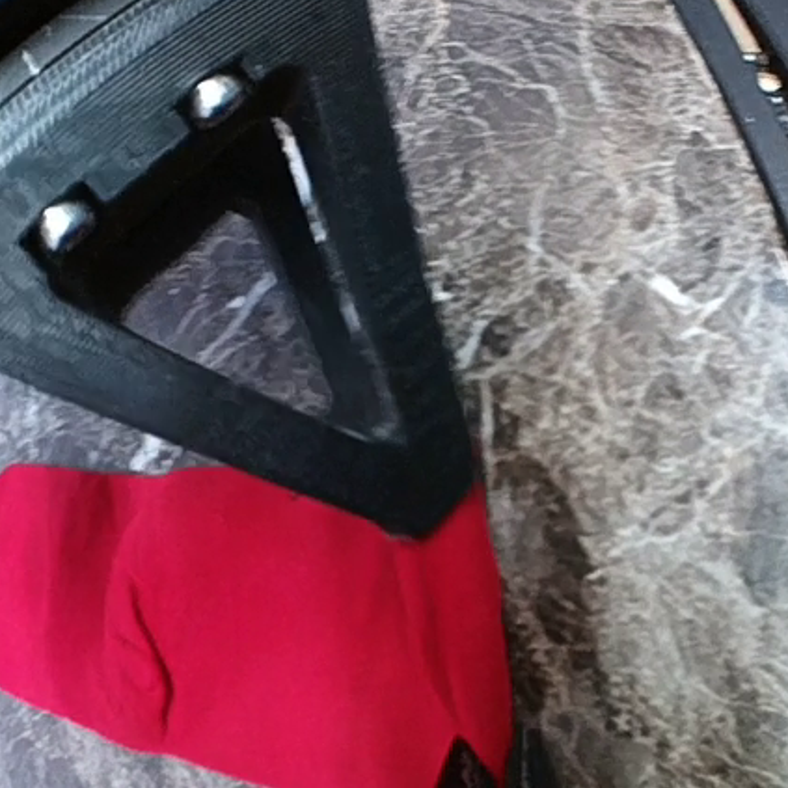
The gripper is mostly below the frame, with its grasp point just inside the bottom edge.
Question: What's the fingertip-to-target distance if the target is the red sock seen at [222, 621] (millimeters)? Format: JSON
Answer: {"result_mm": 82}

